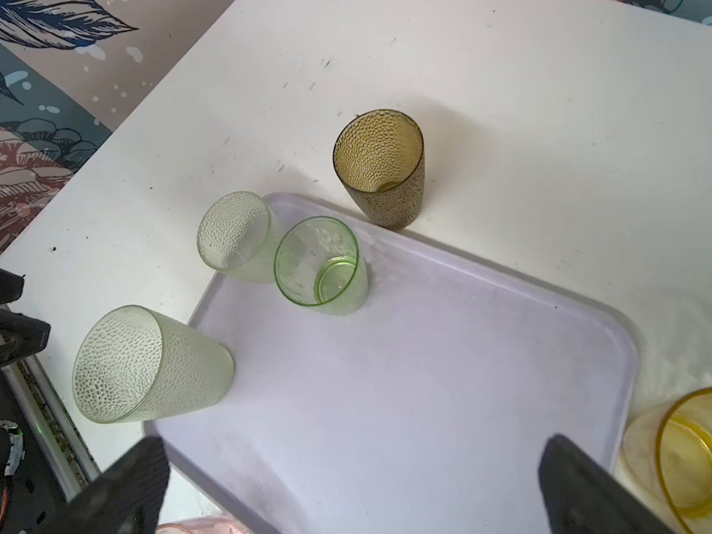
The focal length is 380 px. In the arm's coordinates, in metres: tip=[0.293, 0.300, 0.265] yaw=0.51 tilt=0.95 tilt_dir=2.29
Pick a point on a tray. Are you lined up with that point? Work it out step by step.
Tray: at (368, 446)
Going straight down, the gripper lands at: (433, 440)
Error right in the picture ~ -0.054 m
Error up in the picture ~ -0.004 m
Picture right, in the arm's axes = (cos(yaw), sin(yaw)) = (cos(0.51), sin(0.51)) = (0.873, 0.488)
Picture up, in the arm's axes = (-sin(yaw), cos(yaw)) = (-0.488, 0.873)
Move = error right * picture right + error up * picture up = -0.054 * (0.873, 0.488) + (-0.004) * (-0.488, 0.873) = (-0.045, -0.030) m
Target = tip + move = (0.293, 0.300) + (-0.045, -0.030) = (0.248, 0.270) m
Distance to move = sqrt((-0.045)**2 + (-0.030)**2) = 0.054 m
Lined up (within 0.02 m)? 0.054 >= 0.02, so no
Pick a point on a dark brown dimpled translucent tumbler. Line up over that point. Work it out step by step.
Dark brown dimpled translucent tumbler: at (380, 142)
Going straight down, the gripper lands at: (433, 440)
Error right in the picture ~ -0.022 m
Error up in the picture ~ 0.236 m
Picture right, in the arm's axes = (cos(yaw), sin(yaw)) = (cos(0.51), sin(0.51)) = (0.873, 0.488)
Picture up, in the arm's axes = (-sin(yaw), cos(yaw)) = (-0.488, 0.873)
Move = error right * picture right + error up * picture up = -0.022 * (0.873, 0.488) + 0.236 * (-0.488, 0.873) = (-0.134, 0.195) m
Target = tip + move = (0.293, 0.300) + (-0.134, 0.195) = (0.159, 0.495) m
Distance to move = sqrt((-0.134)**2 + 0.195**2) = 0.237 m
Lined up to begin with (within 0.02 m)? 0.237 >= 0.02, so no
